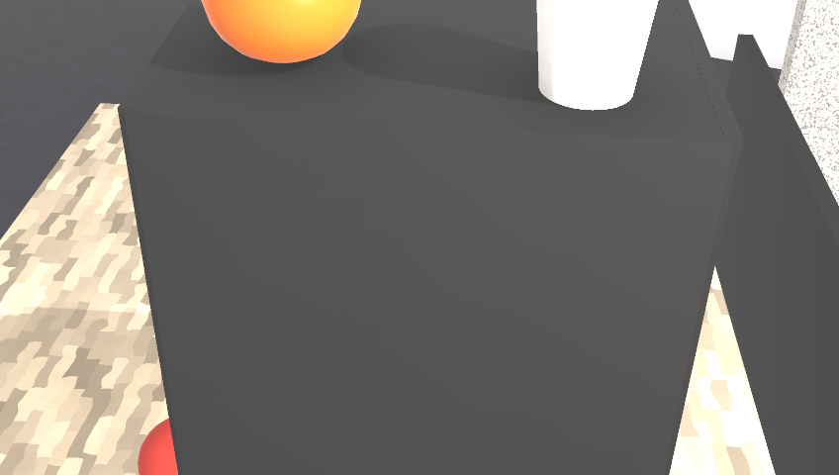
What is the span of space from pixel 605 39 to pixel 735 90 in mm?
1012

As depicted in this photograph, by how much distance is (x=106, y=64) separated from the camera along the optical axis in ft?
12.503

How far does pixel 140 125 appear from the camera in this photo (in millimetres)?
473

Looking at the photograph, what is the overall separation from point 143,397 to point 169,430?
0.501ft

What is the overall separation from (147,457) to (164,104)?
45.9 cm

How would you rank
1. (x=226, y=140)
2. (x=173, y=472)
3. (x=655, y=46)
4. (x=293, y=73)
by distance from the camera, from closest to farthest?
(x=226, y=140) < (x=293, y=73) < (x=655, y=46) < (x=173, y=472)

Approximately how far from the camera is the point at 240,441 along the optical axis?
58.5 centimetres

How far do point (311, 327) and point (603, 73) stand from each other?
0.197m

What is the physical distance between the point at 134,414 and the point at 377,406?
494 millimetres

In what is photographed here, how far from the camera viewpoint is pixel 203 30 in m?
0.550

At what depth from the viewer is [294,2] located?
18.57 inches

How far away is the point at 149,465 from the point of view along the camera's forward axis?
2.781 ft

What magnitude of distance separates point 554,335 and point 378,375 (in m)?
0.097

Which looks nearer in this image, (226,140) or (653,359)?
(226,140)

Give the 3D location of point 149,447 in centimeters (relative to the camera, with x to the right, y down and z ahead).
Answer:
(-22.5, 17.6, 85.4)

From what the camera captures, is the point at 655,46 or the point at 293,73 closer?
the point at 293,73

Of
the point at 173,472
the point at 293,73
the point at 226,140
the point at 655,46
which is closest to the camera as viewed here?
the point at 226,140

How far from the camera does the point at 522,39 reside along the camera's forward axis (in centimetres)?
54.7

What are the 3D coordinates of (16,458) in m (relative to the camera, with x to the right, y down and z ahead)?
(-0.367, 0.201, 0.931)

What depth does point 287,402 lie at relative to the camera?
56.5cm

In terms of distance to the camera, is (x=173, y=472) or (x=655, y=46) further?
(x=173, y=472)

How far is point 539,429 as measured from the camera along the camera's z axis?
563 mm

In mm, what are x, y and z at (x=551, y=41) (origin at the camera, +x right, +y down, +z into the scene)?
(60, -90, 468)
